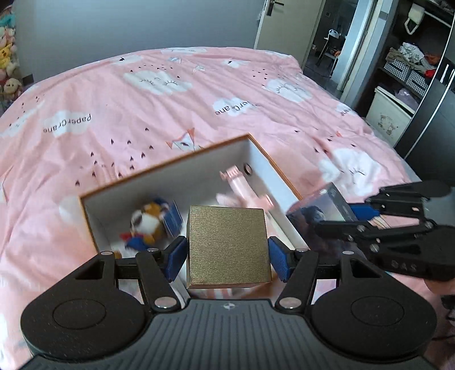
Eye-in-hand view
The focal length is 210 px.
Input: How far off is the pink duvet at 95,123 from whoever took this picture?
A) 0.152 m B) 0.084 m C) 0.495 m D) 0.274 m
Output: C
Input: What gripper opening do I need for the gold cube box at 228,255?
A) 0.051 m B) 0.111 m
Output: A
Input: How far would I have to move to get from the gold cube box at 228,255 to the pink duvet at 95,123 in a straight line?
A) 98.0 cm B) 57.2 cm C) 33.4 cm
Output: B
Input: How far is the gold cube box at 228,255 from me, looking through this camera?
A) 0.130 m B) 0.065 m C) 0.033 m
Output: A
